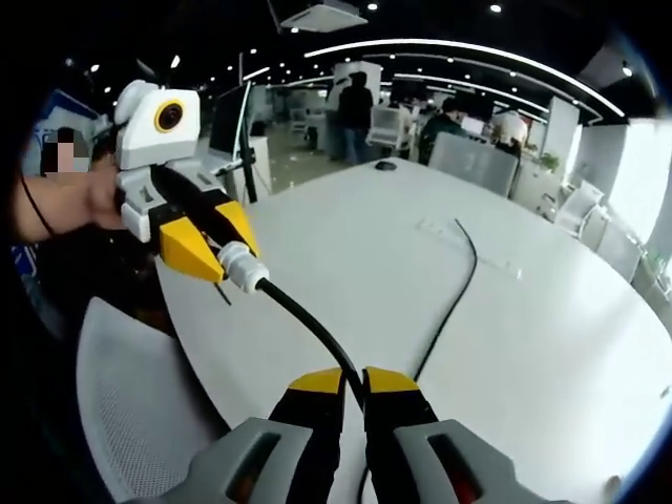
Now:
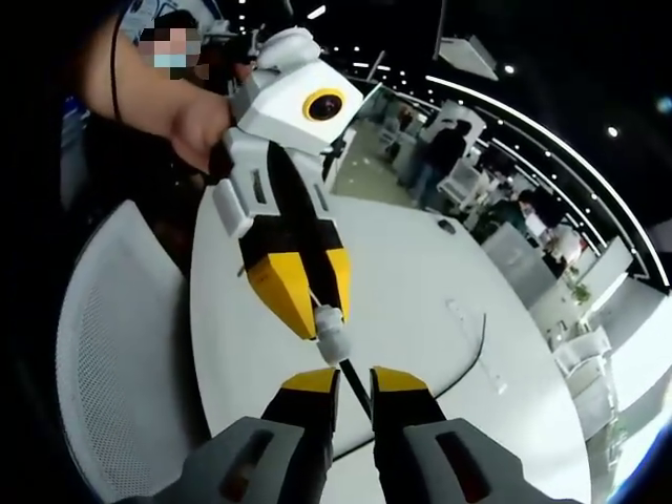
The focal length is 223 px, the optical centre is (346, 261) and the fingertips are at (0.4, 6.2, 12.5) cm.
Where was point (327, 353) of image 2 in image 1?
[239, 280]
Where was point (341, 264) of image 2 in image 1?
[234, 212]
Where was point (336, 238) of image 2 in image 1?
[224, 197]
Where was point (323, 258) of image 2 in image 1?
[215, 214]
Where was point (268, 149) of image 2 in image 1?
[150, 171]
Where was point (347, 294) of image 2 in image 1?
[248, 232]
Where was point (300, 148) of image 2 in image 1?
[175, 157]
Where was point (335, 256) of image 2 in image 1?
[225, 209]
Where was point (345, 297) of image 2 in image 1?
[248, 234]
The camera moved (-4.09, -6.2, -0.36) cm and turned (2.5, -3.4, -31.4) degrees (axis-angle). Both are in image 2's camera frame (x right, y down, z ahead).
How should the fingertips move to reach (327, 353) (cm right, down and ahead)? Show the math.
Match in image 1: (239, 280)
Lens distortion: too large to triangulate
Depth ≈ 11.3 cm
Right of the camera ≈ -1.0 cm
Down from the camera ≈ 5.0 cm
Offset = (right, down, depth) − fingertips = (-1.0, 5.0, 11.3) − (0.4, 6.2, 12.5) = (-1.4, -1.2, -1.2) cm
Between the fingers? maybe
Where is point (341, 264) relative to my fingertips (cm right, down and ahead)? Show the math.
Match in image 1: (234, 212)
Lens distortion: too large to triangulate
Depth ≈ 14.1 cm
Right of the camera = (x − centre x) × depth ÷ focal length = (341 − 346) × 14.1 ÷ 223 = -0.3 cm
Down from the camera = (y − centre y) × depth ÷ focal length = (264 − 261) × 14.1 ÷ 223 = 0.2 cm
Offset = (right, down, depth) − fingertips = (-0.3, 0.2, 14.1) − (0.4, 6.2, 12.5) = (-0.7, -6.0, 1.6) cm
Between the fingers? no
